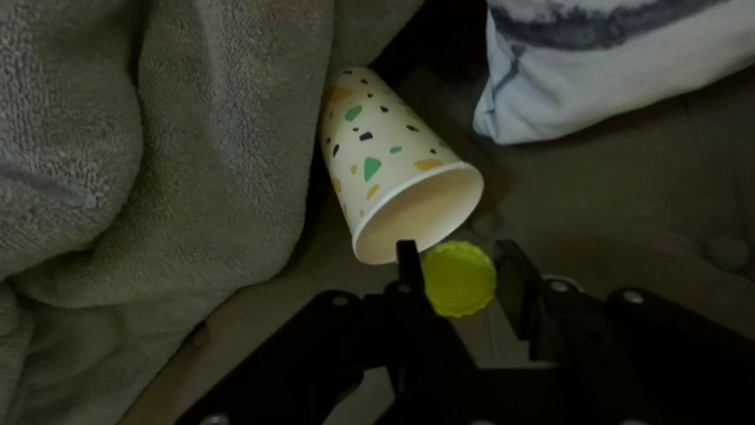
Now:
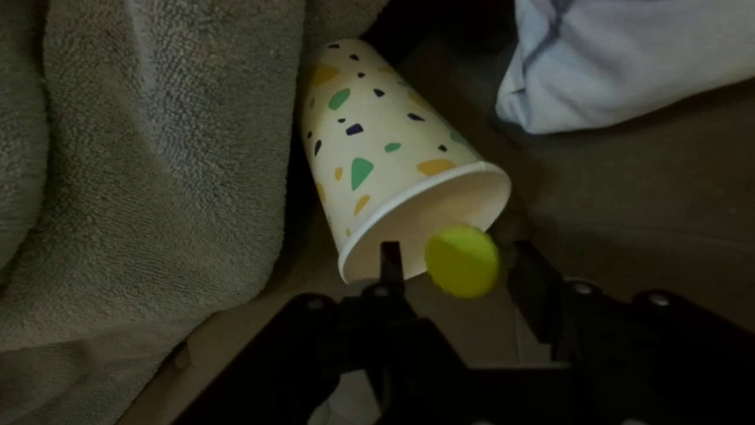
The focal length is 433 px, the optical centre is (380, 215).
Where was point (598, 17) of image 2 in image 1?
[543, 61]
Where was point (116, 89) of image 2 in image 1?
[191, 100]
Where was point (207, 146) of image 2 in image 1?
[258, 145]
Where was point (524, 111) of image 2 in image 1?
[494, 126]
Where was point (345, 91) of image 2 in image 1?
[358, 107]
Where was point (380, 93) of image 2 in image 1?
[385, 109]
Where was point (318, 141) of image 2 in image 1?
[336, 145]
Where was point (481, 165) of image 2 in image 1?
[461, 164]
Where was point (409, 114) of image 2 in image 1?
[407, 126]
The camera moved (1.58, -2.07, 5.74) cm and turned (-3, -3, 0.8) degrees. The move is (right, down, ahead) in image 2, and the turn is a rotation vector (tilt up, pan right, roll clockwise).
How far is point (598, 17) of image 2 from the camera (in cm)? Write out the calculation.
In image 1: (543, 61)
Lens distortion: small
Without the rotation = (543, 61) rotated by (3, 3, -0.8) degrees = (571, 29)
Shift in x = 571 - 598 = -27 px
Pixels from centre = 571 - 380 = 191 px
Depth = (focal length * move right - pixels from centre * move ahead) / shift = (433 * 1.58 - 191 * 5.74) / (-27) = (684.14 - 1096.34) / (-27) = -412.2 / (-27) = 15.3 cm
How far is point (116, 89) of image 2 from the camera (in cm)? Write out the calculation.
In image 1: (191, 100)
Lens distortion: small
Without the rotation = (191, 100) rotated by (3, 3, -0.8) degrees = (213, 81)
Shift in x = 213 - 116 = 97 px
Pixels from centre = 213 - 380 = -167 px
Depth = (focal length * move right - pixels from centre * move ahead) / shift = (433 * 1.58 - (-167) * 5.74) / 97 = (684.14 - (-958.58)) / 97 = 1642.72 / 97 = 16.9 cm
